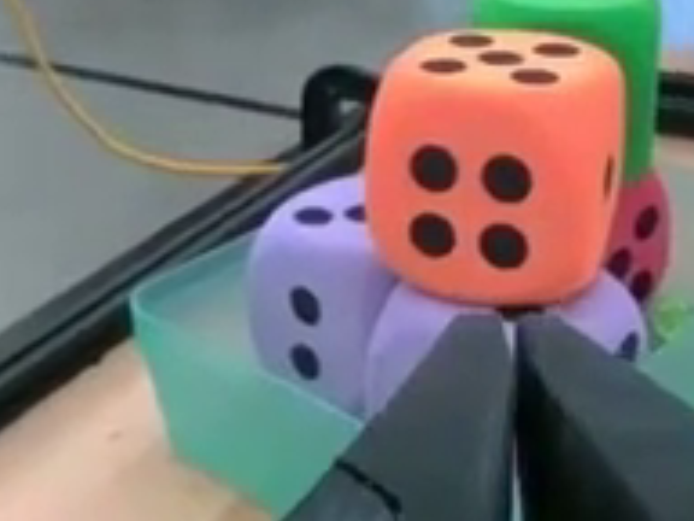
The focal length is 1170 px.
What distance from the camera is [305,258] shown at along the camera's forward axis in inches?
18.33

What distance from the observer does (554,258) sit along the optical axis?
1.316 ft

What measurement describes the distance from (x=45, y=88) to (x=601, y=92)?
3.016m

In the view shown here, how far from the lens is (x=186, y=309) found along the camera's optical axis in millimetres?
489

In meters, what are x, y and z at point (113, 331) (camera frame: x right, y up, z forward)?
(-0.109, -0.032, 0.559)

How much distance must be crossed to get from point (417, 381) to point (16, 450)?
433 millimetres

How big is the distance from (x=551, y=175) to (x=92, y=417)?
0.769 feet

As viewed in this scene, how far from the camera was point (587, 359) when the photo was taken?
0.095m

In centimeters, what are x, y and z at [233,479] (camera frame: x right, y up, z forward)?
(-4.3, -8.3, 46.0)

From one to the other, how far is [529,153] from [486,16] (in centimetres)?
10.6

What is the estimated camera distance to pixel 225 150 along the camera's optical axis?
2801mm

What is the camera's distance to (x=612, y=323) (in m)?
0.420

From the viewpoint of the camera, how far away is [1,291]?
7.450ft

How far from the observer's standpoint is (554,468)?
0.303 ft

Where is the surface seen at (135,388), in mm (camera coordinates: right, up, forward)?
(-93, -55, 528)

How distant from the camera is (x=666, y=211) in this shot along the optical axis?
1.724ft
